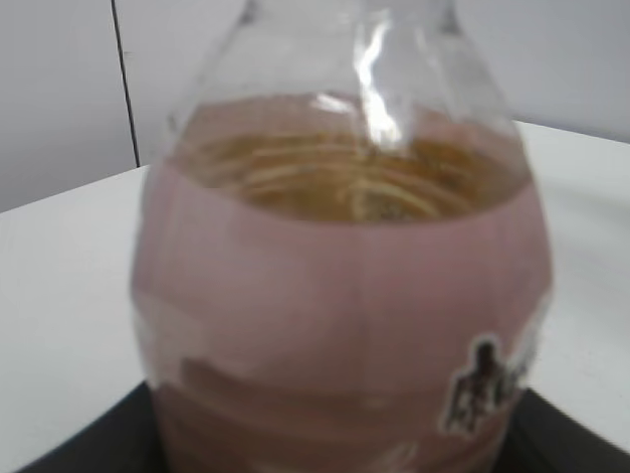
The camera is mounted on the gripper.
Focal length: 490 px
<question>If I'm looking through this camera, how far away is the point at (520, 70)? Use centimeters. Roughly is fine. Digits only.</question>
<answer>63</answer>
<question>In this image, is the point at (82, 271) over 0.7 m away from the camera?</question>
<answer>Nope</answer>
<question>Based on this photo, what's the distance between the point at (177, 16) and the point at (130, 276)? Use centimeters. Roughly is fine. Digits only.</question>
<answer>35</answer>
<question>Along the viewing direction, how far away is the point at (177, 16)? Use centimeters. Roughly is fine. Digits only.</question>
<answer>55</answer>
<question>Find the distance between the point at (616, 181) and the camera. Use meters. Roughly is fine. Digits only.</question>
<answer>0.48</answer>
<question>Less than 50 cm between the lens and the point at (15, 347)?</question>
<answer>Yep</answer>
